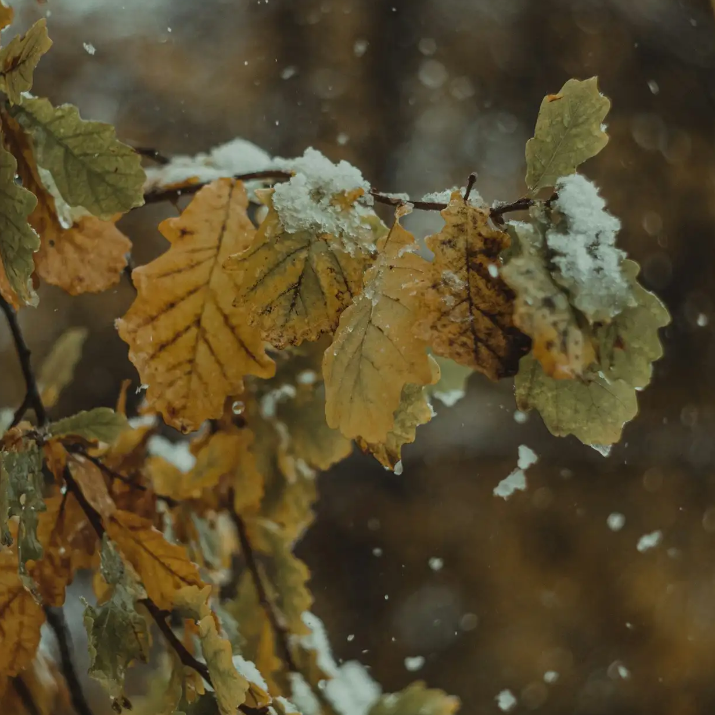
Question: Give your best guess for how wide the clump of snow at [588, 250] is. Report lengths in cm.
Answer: 2 centimetres.

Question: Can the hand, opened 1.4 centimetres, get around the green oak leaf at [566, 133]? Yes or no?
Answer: No.

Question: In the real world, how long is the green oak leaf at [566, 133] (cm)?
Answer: 5 centimetres.

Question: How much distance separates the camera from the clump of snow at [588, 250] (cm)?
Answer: 42 centimetres.

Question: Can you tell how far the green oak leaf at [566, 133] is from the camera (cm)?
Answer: 44 centimetres.

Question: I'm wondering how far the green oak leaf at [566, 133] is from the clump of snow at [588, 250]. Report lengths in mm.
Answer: 46 millimetres.

